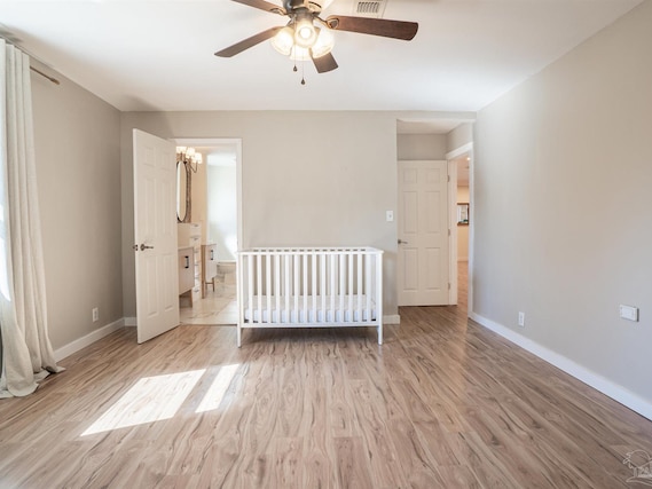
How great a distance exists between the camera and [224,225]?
752cm

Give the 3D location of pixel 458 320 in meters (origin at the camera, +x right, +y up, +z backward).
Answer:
(1.55, -0.88, -3.83)

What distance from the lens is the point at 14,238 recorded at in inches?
82.1

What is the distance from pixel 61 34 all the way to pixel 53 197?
1206 millimetres

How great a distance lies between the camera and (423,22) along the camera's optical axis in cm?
207

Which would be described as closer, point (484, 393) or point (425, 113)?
point (484, 393)

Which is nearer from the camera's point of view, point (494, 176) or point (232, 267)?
point (494, 176)

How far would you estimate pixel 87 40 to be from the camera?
222cm

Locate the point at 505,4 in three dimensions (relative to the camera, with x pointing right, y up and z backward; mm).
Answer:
(1043, 1397, -1904)

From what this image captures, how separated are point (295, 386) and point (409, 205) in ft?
9.93

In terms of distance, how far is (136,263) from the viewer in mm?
2985

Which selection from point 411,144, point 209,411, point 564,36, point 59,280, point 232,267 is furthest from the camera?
point 232,267

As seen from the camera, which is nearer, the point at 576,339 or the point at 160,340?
the point at 576,339

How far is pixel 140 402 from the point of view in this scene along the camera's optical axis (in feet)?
6.55

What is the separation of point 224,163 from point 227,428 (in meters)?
6.22

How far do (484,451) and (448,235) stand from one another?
330cm

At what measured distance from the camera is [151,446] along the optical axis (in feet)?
5.20

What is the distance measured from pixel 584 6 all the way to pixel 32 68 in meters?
3.72

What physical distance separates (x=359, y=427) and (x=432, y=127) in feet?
12.2

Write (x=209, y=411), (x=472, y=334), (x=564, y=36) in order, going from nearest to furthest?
1. (x=209, y=411)
2. (x=564, y=36)
3. (x=472, y=334)

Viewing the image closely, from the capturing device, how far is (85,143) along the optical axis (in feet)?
9.88

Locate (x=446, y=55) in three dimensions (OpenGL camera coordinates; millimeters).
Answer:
(905, 1425, -2464)

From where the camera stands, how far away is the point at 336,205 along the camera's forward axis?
12.1 feet
